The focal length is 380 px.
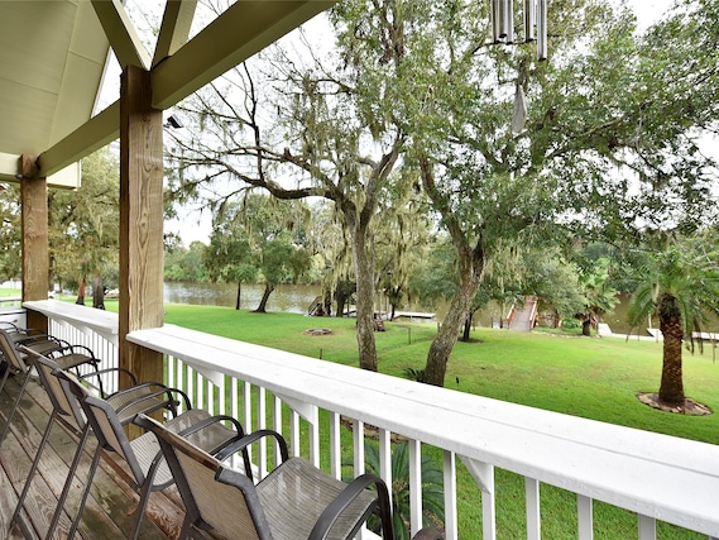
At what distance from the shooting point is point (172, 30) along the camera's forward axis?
218cm

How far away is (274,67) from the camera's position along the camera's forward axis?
6.74 metres

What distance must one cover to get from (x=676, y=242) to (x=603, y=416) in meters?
3.37

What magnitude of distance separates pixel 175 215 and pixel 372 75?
6.34 m

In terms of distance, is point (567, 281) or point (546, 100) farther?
point (567, 281)

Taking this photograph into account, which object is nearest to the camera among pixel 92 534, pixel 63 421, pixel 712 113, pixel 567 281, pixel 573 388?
pixel 92 534

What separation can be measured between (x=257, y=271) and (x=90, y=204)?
7049 millimetres

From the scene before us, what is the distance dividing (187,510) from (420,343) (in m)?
11.0

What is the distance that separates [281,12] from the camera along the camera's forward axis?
153 cm

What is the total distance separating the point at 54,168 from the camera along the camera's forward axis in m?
4.00

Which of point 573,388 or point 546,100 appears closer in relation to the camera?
point 546,100

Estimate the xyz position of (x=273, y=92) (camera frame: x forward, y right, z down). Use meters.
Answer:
(6.96, -1.57, -3.23)

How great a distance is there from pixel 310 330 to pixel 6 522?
11.2 meters

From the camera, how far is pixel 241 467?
184cm

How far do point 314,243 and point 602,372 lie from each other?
312 inches

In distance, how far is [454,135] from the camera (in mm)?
5746

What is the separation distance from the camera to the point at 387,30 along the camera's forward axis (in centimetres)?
622

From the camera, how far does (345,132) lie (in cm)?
631

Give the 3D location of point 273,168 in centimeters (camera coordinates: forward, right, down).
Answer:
(779, -176, -207)

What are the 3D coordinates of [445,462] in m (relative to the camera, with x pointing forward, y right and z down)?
(1.04, 0.24, 0.53)

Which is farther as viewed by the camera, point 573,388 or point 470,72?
point 573,388

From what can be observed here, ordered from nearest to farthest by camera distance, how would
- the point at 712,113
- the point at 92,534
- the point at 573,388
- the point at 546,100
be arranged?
the point at 92,534 → the point at 712,113 → the point at 546,100 → the point at 573,388

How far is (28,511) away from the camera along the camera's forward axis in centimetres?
174
